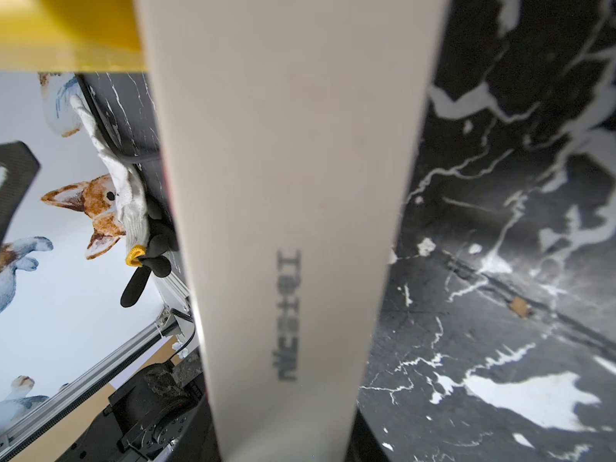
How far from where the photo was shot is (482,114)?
7.7 cm

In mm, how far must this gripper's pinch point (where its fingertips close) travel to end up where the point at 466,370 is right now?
83

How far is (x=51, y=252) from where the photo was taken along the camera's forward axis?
395 mm

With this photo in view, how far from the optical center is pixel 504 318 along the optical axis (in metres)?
0.099

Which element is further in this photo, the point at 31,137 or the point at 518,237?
the point at 31,137

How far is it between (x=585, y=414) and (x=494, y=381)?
2.4 centimetres

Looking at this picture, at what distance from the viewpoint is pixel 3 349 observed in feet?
1.292

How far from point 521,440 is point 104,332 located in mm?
704

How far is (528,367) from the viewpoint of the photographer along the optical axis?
102 mm

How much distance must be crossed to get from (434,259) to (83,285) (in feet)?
2.004

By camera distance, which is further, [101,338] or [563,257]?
[101,338]

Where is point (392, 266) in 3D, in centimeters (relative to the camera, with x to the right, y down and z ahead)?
(3.7, 1.5, 12.0)

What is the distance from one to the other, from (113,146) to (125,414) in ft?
0.986

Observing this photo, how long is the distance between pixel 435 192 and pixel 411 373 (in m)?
0.098

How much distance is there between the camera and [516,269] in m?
0.090

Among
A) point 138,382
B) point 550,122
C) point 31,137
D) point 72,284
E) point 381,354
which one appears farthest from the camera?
point 72,284

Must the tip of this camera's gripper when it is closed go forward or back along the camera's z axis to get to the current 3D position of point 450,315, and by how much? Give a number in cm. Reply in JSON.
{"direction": "forward", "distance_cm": 1.9}

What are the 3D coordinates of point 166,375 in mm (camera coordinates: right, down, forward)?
(-192, 182, 326)

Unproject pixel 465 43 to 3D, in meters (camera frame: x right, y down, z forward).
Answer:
(0.040, -0.045, 0.072)

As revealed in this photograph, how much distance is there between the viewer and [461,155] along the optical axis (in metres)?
0.084

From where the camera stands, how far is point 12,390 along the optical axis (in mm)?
430

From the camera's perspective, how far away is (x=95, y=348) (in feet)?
1.749

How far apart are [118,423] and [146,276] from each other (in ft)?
1.148

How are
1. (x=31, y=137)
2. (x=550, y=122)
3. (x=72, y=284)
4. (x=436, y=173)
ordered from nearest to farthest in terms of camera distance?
1. (x=550, y=122)
2. (x=436, y=173)
3. (x=31, y=137)
4. (x=72, y=284)

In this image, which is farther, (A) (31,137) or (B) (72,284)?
(B) (72,284)

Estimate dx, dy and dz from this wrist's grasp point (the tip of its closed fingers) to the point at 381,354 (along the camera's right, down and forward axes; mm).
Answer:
(52, 14, 60)

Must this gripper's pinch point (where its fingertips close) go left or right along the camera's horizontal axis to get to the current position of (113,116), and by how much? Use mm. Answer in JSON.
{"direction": "left", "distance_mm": 201}
